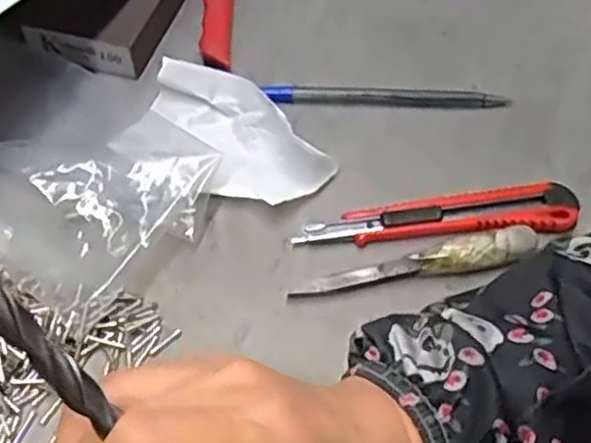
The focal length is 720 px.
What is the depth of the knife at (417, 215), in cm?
35.7
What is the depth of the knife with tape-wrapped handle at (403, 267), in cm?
33.8
